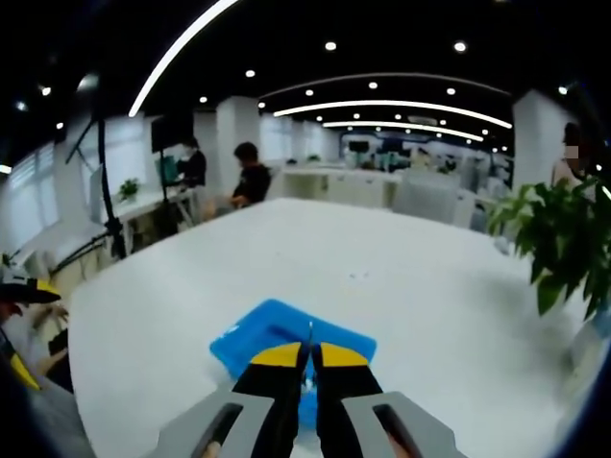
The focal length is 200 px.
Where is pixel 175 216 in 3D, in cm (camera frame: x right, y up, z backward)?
(-142.6, 16.1, -191.0)

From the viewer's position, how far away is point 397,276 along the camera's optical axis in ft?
1.377

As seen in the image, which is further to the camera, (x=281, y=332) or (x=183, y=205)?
(x=183, y=205)

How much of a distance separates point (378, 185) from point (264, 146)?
348.9 cm

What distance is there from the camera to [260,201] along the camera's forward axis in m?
1.959

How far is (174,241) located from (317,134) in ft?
18.005

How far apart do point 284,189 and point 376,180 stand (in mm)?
1498

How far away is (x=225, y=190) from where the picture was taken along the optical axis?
3.745m

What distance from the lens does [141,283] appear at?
38.9 centimetres

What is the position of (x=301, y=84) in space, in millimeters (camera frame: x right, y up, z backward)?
(-87, 2652, -3025)

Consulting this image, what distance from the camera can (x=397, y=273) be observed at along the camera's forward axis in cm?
43.1

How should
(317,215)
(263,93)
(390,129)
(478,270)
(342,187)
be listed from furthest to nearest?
(390,129) → (263,93) → (342,187) → (317,215) → (478,270)

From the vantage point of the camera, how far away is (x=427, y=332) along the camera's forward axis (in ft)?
0.848

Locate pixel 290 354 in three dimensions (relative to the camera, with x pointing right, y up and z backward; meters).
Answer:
(-0.007, -0.059, -0.083)

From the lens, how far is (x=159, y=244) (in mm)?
620

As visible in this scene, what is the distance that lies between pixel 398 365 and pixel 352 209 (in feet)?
2.497

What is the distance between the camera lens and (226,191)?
373.2cm

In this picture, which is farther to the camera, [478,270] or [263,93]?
[263,93]

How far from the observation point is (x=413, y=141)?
4369 millimetres

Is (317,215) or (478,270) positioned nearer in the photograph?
(478,270)

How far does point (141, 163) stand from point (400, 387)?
14.456ft

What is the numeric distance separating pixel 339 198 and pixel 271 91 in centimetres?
260.8

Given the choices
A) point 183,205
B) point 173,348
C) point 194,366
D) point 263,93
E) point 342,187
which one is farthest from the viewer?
point 263,93
